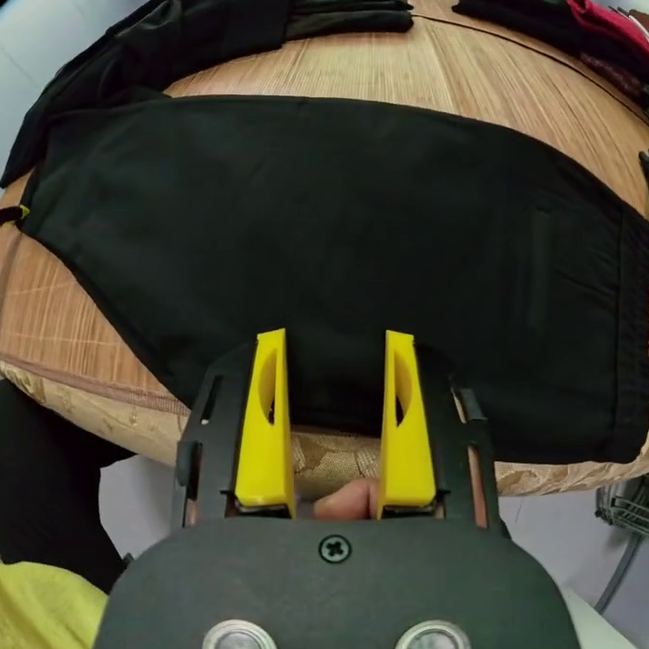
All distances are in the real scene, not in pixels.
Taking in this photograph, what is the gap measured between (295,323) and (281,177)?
123 millimetres

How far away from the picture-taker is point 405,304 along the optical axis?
0.17 meters

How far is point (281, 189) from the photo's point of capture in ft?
0.65

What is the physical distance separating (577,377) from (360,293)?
0.18 metres

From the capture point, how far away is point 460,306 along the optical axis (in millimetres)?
165

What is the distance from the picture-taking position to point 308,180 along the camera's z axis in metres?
0.20

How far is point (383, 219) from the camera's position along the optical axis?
0.601 feet

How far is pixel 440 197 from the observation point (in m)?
0.18

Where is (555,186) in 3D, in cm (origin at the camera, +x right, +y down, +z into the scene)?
(22.3, -14.4, 18.2)

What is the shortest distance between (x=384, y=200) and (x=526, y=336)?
5.72 inches

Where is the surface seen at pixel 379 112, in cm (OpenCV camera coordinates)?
(4.9, -20.8, 21.2)

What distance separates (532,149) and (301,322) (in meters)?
0.30

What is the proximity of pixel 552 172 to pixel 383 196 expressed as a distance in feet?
0.64

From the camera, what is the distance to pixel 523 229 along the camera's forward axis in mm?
173

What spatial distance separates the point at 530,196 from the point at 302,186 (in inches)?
7.92

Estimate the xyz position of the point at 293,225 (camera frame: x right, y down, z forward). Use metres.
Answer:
(-0.023, -0.073, 0.189)

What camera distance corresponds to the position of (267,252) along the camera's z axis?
185 mm

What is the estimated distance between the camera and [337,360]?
0.530 feet
